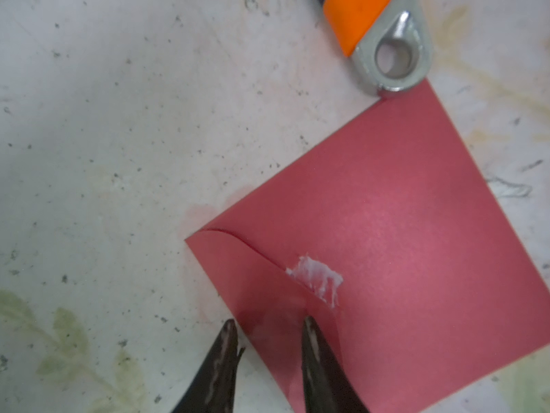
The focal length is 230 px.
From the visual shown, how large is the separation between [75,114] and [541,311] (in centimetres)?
19.4

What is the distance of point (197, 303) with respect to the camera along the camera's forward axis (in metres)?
0.097

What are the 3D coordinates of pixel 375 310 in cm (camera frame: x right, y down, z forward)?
(3.9, 3.8, 9.3)

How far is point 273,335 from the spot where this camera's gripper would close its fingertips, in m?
0.002

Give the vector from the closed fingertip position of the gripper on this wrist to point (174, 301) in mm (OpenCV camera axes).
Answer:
(-40, -11, 2)

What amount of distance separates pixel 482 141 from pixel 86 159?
0.152 m

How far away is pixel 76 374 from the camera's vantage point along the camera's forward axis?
10.6 centimetres

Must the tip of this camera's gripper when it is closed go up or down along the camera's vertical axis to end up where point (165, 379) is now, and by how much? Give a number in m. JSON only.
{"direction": "down", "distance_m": 0.023}

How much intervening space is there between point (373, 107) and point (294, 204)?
0.144 ft

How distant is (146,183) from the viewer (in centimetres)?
9.3

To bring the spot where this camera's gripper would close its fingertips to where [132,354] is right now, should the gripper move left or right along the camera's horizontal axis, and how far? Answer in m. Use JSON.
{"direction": "left", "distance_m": 0.061}

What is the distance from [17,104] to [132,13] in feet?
0.198

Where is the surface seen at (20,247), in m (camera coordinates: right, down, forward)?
(-0.112, 0.017, 0.100)

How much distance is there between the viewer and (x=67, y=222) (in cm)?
9.7

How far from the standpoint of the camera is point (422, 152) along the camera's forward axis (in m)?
0.086

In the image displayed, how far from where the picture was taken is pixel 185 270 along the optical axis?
0.315ft

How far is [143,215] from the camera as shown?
0.094 m

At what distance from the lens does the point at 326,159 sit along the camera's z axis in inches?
3.44

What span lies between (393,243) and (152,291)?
10.0 centimetres

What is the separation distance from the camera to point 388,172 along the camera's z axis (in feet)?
0.286

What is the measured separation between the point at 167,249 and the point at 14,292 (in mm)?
76

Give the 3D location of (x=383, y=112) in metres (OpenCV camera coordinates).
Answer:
(0.039, -0.032, 0.084)
